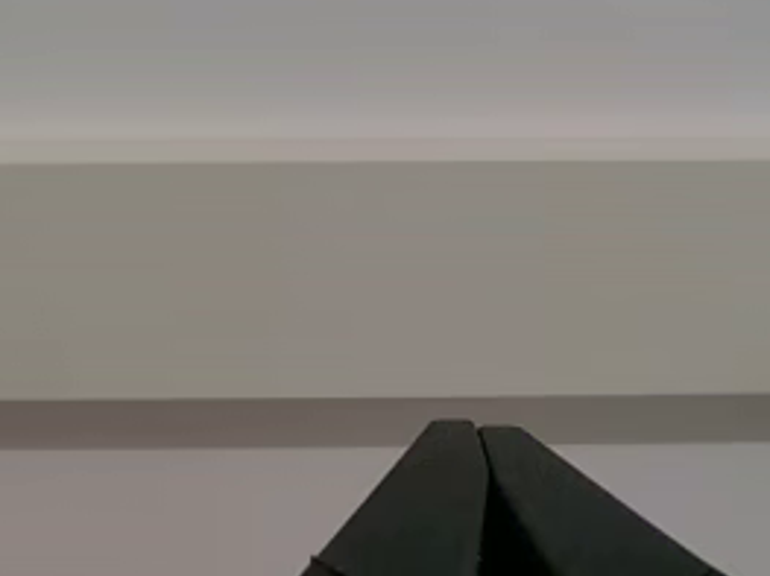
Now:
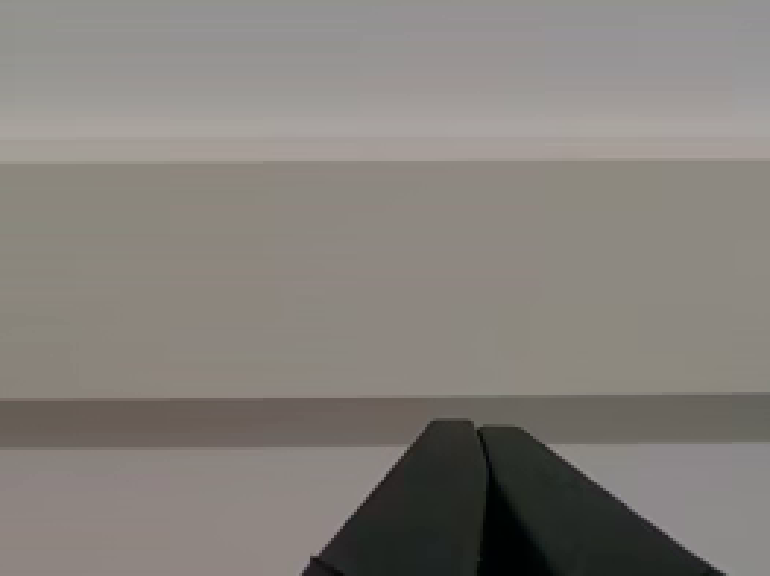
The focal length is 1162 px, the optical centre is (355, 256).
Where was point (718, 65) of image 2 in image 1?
[699, 20]
